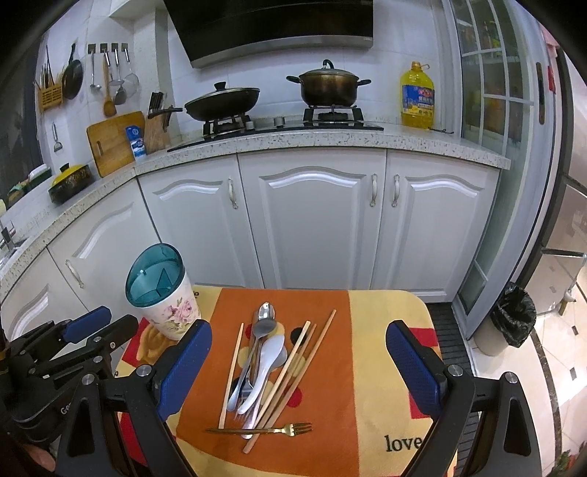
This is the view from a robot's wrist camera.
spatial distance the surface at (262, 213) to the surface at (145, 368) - 70.7 centimeters
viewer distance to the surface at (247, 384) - 29.4 centimeters
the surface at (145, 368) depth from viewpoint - 6.8 centimeters
